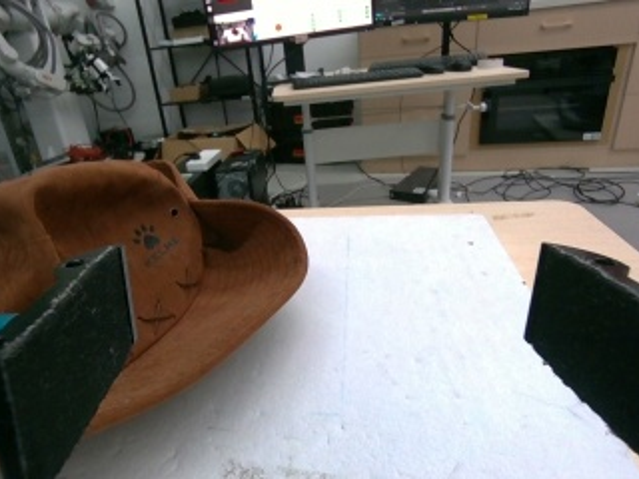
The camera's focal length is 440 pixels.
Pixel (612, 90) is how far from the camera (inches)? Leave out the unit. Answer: 94.1
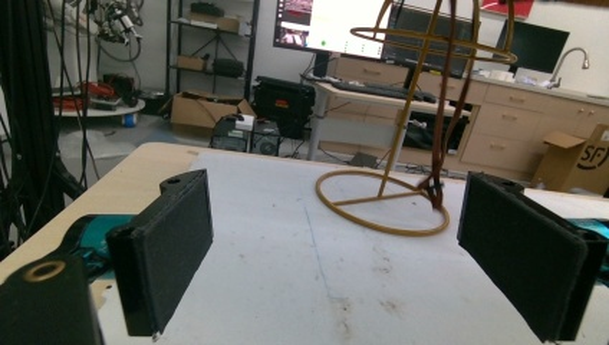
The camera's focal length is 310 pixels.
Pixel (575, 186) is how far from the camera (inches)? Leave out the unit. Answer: 105.7
